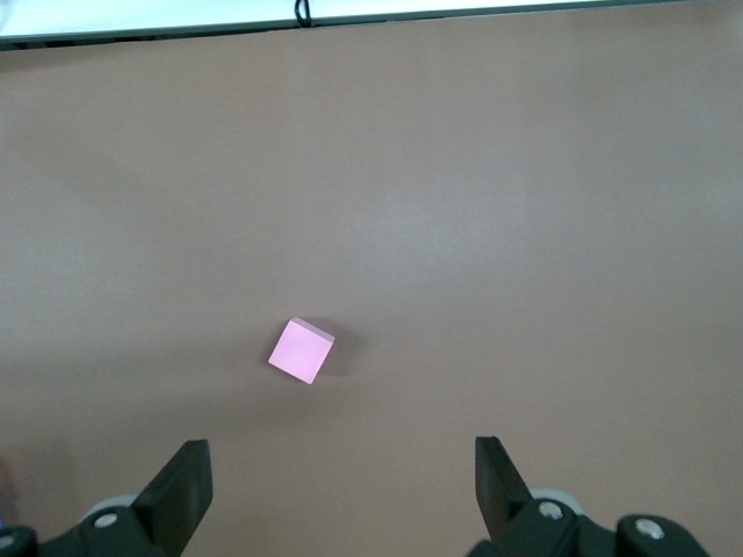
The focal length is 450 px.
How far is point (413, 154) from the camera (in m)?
0.628
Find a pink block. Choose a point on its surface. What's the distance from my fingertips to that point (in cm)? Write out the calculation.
Where the fingertips would meet: at (344, 443), depth ≈ 16.4 cm
Pink block: at (303, 347), depth ≈ 56.7 cm
Ahead = object depth - fingertip depth = 56.7 - 16.4 = 40.3 cm
Right of the fingertips ≈ -7.8 cm
Down from the fingertips ≈ 2.5 cm
Straight-line distance = √(ahead² + right² + down²) = √(40.3² + (-7.8)² + 2.5²) = 41.1 cm
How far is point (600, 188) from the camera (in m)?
0.637
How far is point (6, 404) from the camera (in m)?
0.615
